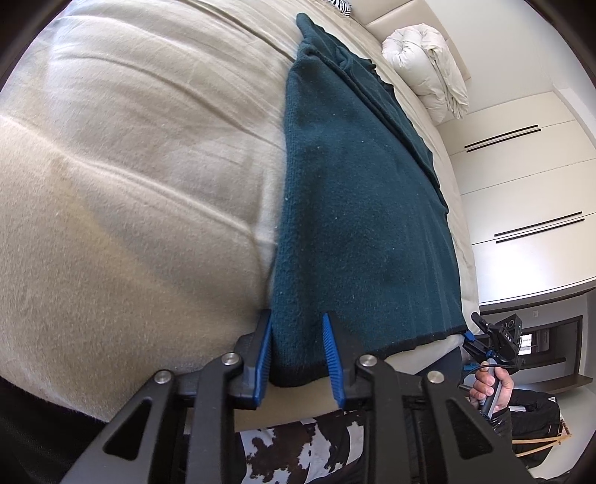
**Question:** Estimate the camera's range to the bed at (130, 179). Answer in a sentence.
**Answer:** Its depth is about 7.4cm.

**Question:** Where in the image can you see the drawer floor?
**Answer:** No drawer floor in view, so I can't say.

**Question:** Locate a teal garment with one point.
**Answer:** (358, 209)

